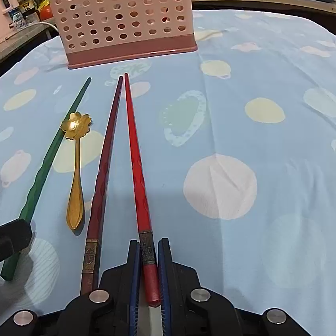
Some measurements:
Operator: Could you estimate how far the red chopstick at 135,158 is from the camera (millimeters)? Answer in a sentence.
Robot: In this image, the depth of the red chopstick at 135,158 is roughly 169 mm.
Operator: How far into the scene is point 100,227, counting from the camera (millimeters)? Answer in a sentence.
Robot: Seen from the camera, point 100,227 lies at a depth of 135 mm.
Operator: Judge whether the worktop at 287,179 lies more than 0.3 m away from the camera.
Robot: no
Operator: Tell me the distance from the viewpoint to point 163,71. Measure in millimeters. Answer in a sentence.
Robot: The camera is separated from point 163,71 by 259 mm.
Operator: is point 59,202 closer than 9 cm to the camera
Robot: no
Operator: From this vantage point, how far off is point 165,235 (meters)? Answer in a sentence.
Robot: Point 165,235 has a depth from the camera of 0.130 m.
